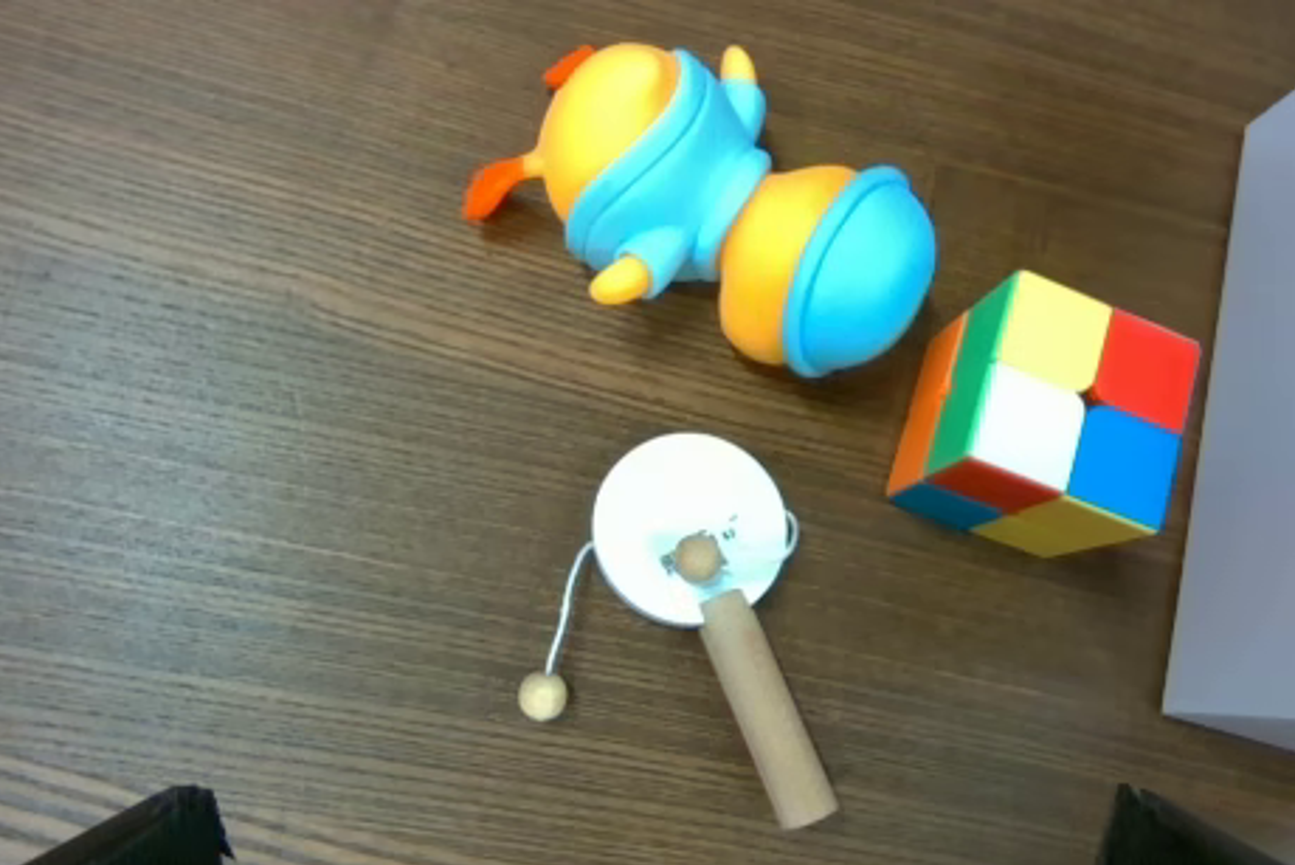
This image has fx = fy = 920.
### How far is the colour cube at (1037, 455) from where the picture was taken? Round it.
21 cm

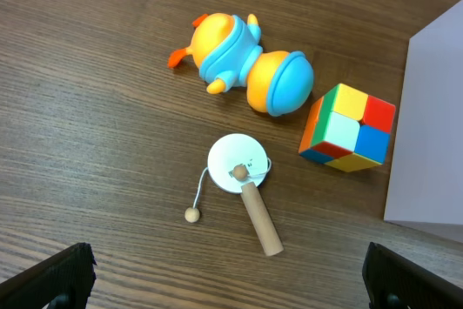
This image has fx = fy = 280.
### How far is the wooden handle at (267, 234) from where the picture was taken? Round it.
22 cm

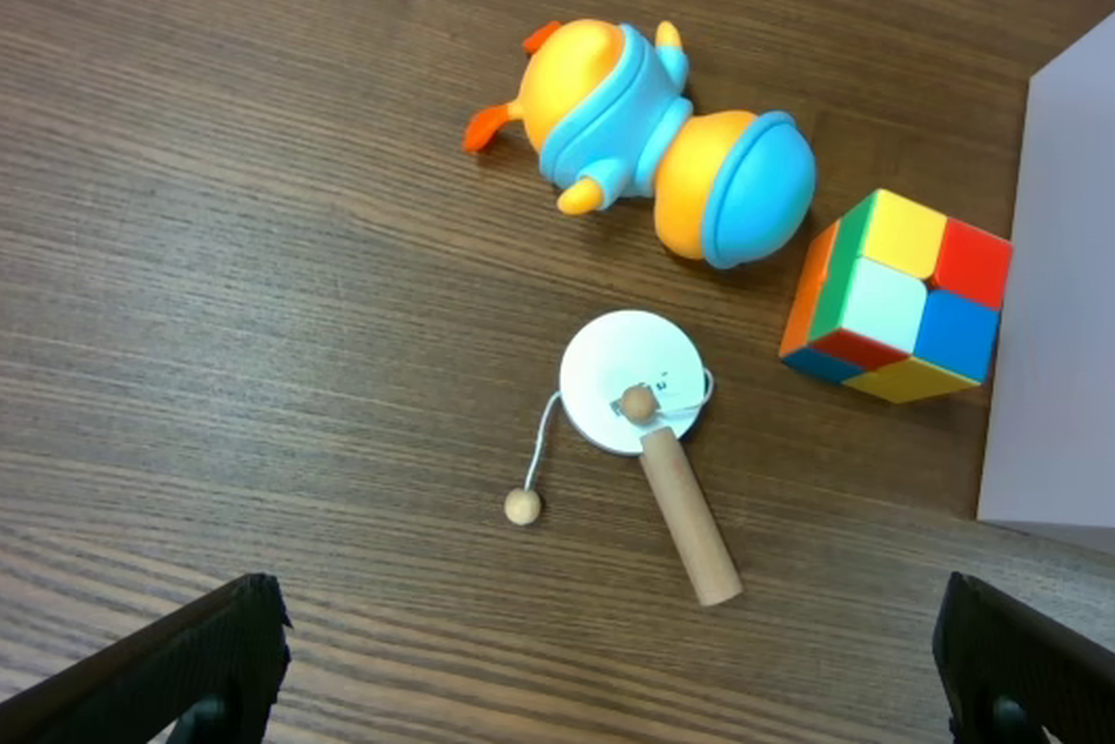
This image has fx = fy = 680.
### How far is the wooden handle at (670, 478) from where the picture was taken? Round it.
22 cm

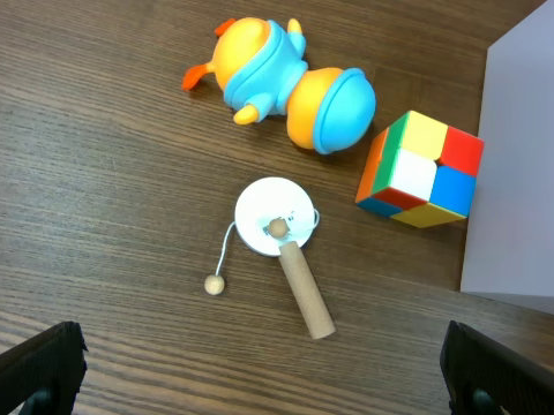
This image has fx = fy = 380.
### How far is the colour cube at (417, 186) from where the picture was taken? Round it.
21 cm

